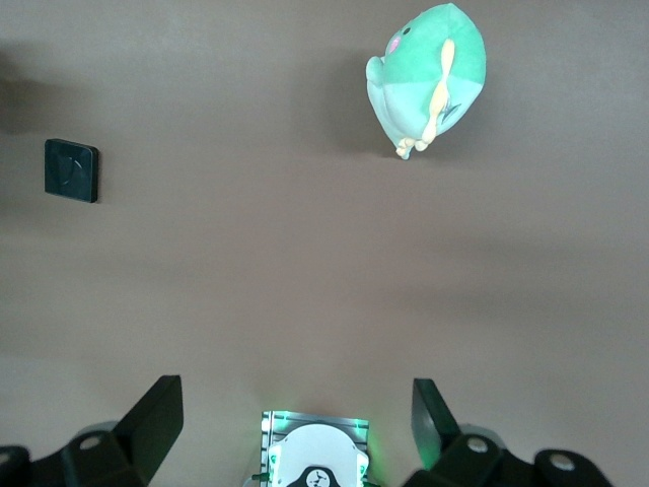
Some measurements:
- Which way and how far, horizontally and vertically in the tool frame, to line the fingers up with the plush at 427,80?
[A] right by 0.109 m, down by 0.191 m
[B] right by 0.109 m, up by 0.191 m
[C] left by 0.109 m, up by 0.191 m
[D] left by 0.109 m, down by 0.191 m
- B
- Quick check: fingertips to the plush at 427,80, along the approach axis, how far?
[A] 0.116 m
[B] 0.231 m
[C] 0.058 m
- B
